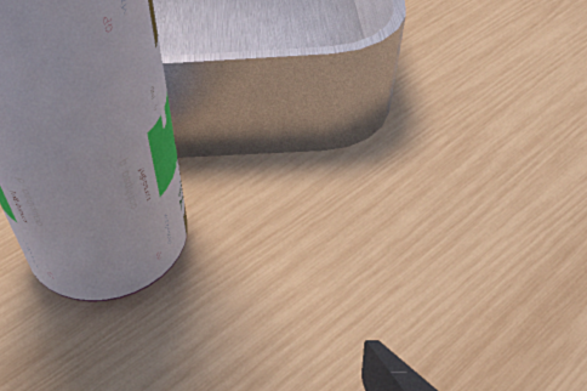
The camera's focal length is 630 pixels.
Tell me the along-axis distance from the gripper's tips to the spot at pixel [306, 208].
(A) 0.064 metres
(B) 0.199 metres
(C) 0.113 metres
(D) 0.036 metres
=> (A)
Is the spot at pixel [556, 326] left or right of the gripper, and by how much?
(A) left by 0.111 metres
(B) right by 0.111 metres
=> (B)
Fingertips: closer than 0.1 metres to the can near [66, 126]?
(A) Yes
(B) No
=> (A)
